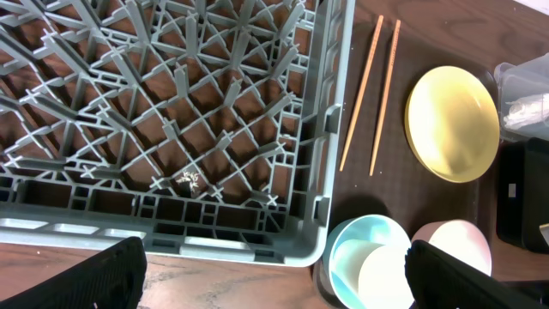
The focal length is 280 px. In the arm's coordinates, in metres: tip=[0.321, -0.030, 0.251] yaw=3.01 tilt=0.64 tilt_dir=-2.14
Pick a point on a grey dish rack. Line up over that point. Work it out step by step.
Grey dish rack: pixel (75, 204)
Where the gripper would land: (212, 206)
Error right in the picture ≈ -0.142 m
Error up in the picture ≈ 0.002 m
Picture right, in the arm's axes = (cos(yaw), sin(yaw)) = (cos(3.01), sin(3.01)) = (-0.991, 0.131)
Picture up, in the arm's axes = (-sin(yaw), cos(yaw)) = (-0.131, -0.991)
Move = error right × picture right + error up × picture up = -0.142 × (-0.991, 0.131) + 0.002 × (-0.131, -0.991) = (0.140, -0.021) m
Goal = tip + move = (0.321, -0.030) + (0.140, -0.021) = (0.461, -0.051) m
Length of the move = √(0.140² + (-0.021)²) = 0.142 m
Lined up to begin with (within 0.02 m)? 0.142 ≥ 0.02, so no
